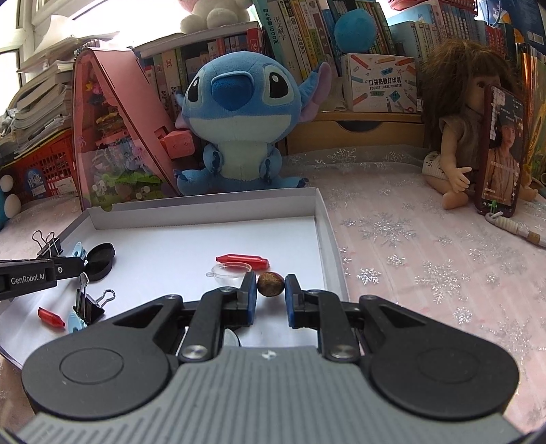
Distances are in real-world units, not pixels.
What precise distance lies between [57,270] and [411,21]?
0.57 m

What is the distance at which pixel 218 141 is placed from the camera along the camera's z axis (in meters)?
0.28

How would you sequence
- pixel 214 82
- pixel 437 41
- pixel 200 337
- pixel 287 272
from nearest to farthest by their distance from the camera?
pixel 200 337
pixel 287 272
pixel 214 82
pixel 437 41

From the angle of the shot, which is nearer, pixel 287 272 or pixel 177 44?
pixel 287 272

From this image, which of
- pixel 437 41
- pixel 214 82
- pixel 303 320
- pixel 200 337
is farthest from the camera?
pixel 437 41

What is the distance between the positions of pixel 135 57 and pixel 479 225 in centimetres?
52.0

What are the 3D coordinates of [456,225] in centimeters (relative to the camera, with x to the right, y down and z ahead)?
(20.2, 0.9, 22.3)

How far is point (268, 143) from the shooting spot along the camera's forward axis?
293 mm

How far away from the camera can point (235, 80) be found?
23.5 centimetres

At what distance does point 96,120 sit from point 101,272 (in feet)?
0.71

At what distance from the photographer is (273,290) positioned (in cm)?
14.1

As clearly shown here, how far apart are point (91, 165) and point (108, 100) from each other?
0.346 feet

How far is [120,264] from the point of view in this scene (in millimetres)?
223

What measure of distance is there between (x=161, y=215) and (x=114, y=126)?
0.15m

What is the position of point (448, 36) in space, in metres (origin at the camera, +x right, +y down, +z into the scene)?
(0.312, -0.316, 0.275)

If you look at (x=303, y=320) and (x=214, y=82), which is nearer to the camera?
(x=303, y=320)

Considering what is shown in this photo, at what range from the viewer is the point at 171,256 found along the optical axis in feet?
0.75

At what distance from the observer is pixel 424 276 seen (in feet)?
0.58

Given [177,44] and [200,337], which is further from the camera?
[177,44]

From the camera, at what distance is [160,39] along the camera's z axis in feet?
1.06

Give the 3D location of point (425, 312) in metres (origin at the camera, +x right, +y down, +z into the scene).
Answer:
(0.110, 0.067, 0.147)

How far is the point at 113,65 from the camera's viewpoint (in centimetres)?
23.8

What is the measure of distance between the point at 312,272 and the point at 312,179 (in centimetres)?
17.2
